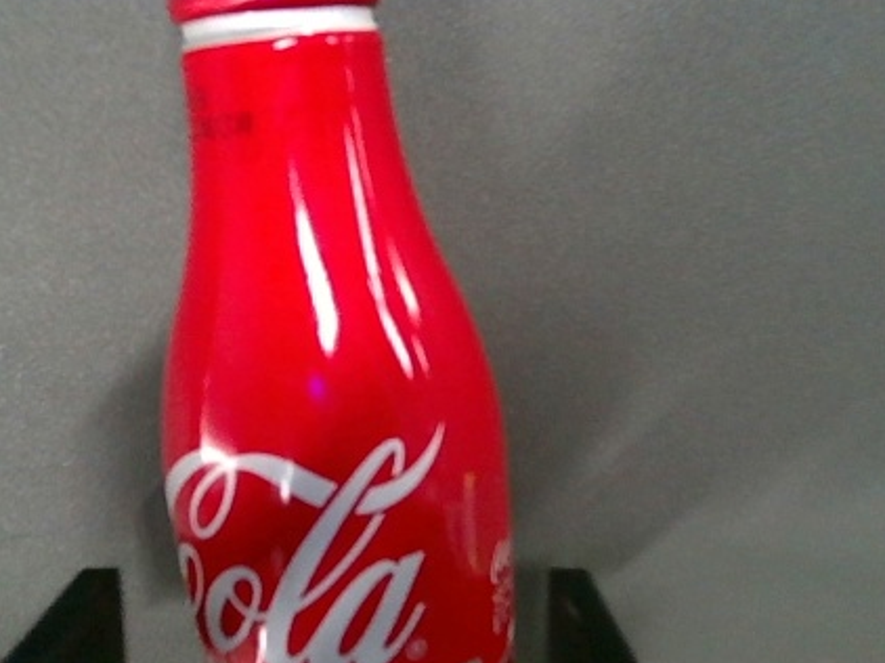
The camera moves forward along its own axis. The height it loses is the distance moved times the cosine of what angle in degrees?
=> 18
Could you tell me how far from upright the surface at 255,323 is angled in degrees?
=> 67
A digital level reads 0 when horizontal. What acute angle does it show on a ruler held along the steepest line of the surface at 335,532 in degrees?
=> 3
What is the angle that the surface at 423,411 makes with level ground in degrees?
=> 28
